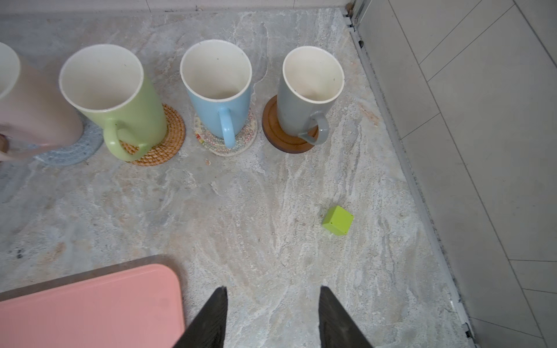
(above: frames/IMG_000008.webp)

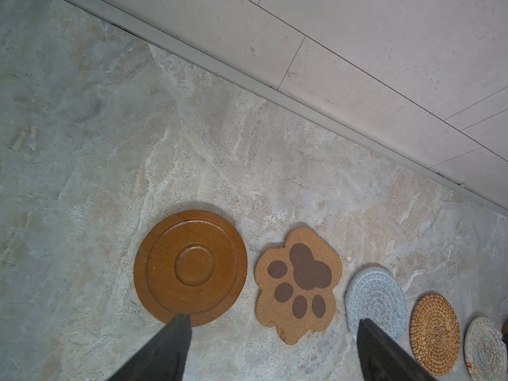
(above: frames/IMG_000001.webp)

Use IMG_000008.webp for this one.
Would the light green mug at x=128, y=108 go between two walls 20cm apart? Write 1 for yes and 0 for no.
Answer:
1
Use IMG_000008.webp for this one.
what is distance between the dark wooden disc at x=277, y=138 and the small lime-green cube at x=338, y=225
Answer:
roughly 16.1cm
